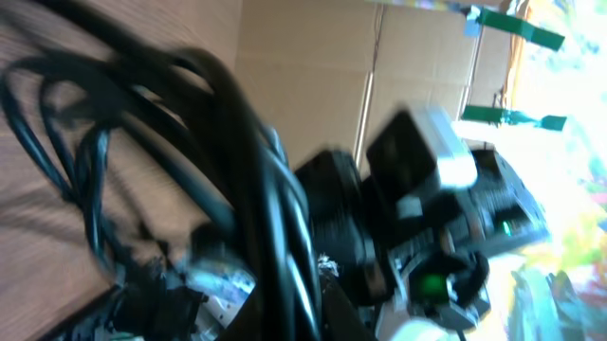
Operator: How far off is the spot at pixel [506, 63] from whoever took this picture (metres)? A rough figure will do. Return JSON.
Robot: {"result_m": 0.95}
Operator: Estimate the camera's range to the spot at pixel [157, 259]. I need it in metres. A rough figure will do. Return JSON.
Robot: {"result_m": 0.66}
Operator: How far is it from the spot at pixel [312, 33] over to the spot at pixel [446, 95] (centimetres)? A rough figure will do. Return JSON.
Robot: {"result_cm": 47}
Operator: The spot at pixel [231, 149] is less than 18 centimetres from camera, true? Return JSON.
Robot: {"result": true}
